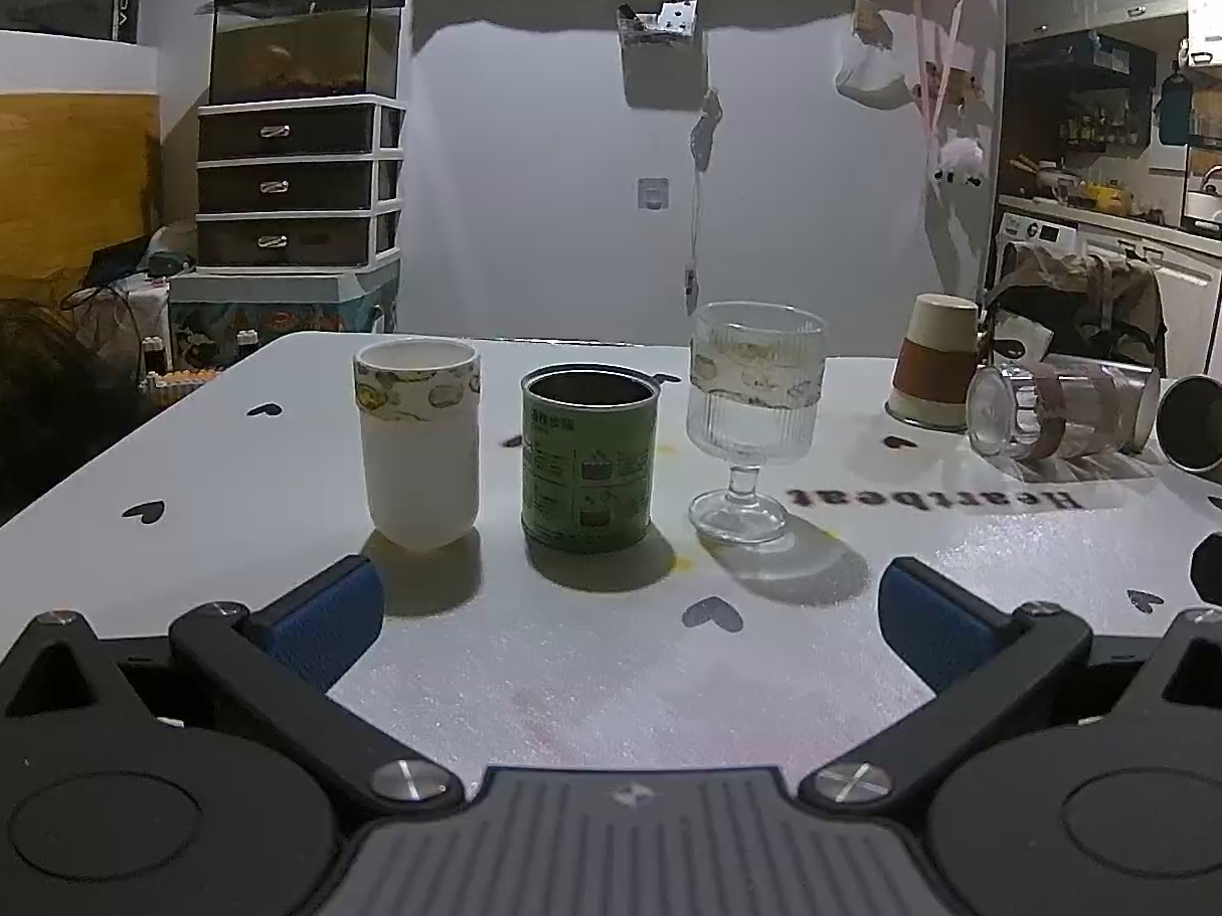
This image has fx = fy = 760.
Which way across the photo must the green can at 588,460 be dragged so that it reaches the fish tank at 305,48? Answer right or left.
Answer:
left
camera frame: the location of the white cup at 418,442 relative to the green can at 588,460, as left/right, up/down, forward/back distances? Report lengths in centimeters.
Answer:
left 8.1 cm, then up 1.0 cm, then back 2.4 cm
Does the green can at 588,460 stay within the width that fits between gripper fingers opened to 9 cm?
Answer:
yes
